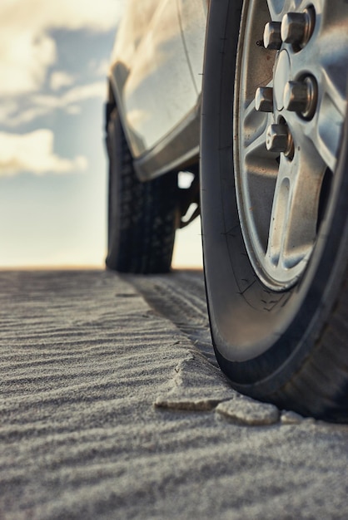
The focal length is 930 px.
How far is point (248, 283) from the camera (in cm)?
99.7
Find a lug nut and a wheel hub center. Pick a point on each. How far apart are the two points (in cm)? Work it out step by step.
Lug nut: at (301, 97), depth ≈ 88.8 cm
Wheel hub center: at (280, 78), depth ≈ 94.4 cm
Difference across the image ≈ 3.2 cm
Depth difference = 94.4 - 88.8 = 5.6 cm
Total distance = √(difference across the image² + depth difference²) = √(3.2² + 5.6²) = 6.4 cm
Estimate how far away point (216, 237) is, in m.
1.039
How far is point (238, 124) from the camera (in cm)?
106.3
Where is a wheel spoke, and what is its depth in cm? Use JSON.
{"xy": [295, 208], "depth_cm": 94.7}
